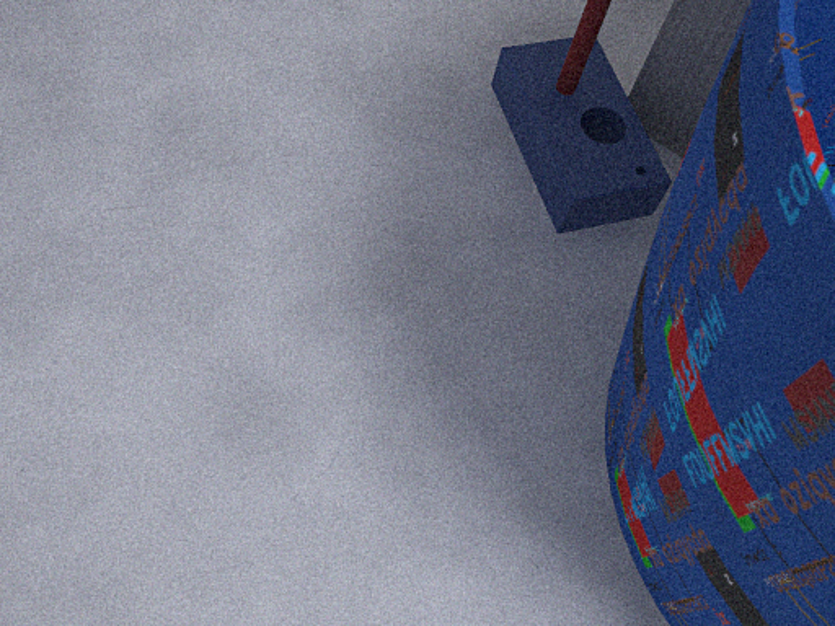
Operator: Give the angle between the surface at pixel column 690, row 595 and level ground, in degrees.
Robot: 81
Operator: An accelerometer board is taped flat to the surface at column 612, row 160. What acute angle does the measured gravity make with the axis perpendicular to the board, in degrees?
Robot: 0
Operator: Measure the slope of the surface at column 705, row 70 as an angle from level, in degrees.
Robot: 90
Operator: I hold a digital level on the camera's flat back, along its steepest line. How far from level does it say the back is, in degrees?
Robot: 30
